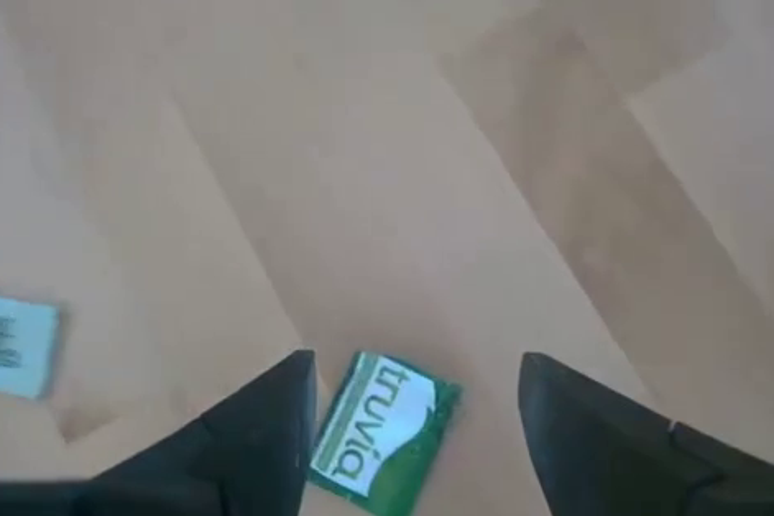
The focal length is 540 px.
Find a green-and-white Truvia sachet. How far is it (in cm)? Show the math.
Pixel: (383, 428)
Opposite edges: (353, 501), (411, 365)
Span in pixels = sqrt((411 - 353)^2 + (501 - 365)^2) = 148 px
Actual span: about 4.9 cm
Depth = focal length * actual span / span in pixels = 540 * 4.9 / 148 = 17.9 cm
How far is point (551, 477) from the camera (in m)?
0.092
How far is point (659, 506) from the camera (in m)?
0.063
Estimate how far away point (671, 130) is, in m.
0.184
